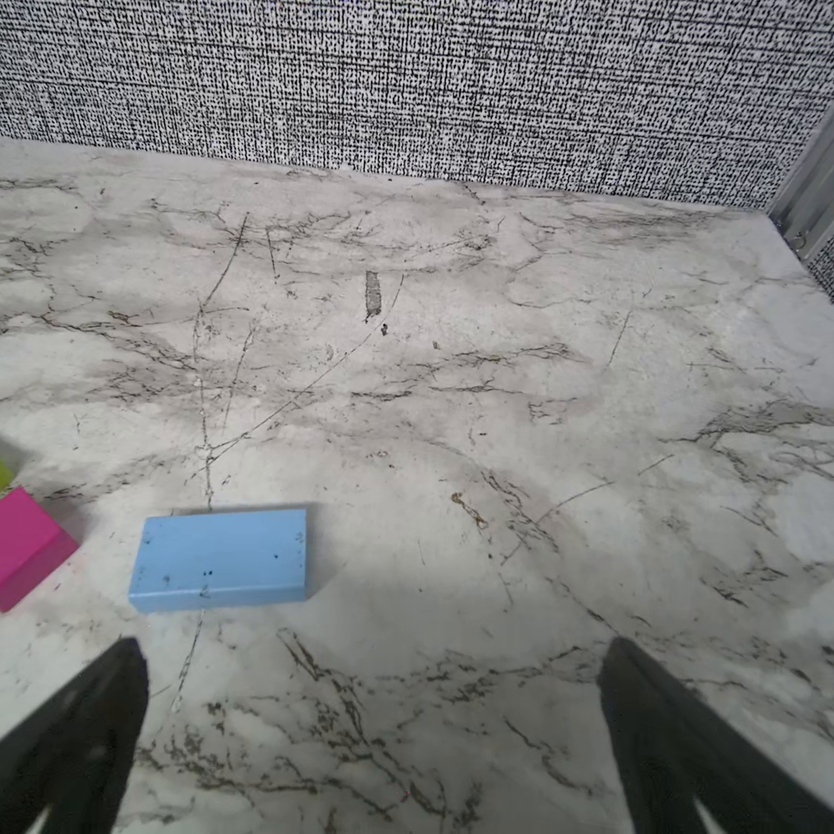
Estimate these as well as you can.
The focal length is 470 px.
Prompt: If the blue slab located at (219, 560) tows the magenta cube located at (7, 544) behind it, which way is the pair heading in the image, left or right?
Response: Right.

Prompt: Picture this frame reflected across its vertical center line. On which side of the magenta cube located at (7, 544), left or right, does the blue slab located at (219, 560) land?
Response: Left.

